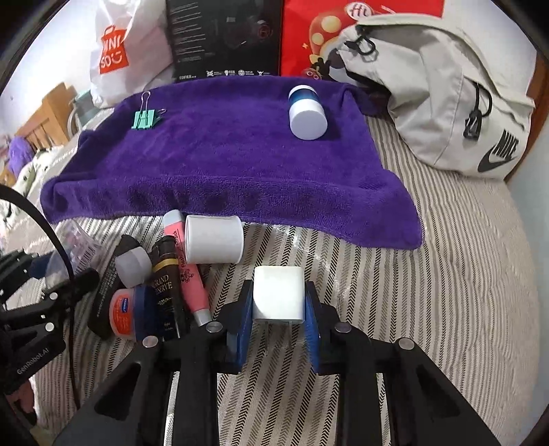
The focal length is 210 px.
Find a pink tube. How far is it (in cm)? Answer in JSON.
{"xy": [195, 294], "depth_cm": 11.2}
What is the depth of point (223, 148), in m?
0.186
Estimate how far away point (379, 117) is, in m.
0.244
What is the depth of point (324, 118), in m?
0.171
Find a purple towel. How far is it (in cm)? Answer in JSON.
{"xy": [223, 152], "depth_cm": 18.3}
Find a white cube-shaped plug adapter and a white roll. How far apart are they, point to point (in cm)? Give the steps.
White cube-shaped plug adapter: at (279, 287), depth ~ 10.3 cm
White roll: at (212, 239), depth ~ 11.1 cm
Gap across the image ~ 4.3 cm
Depth gap = 11.1 - 10.3 = 0.8 cm
Distance = sqrt(gap across the image**2 + depth gap**2) = sqrt(4.3**2 + 0.8**2) = 4.4 cm
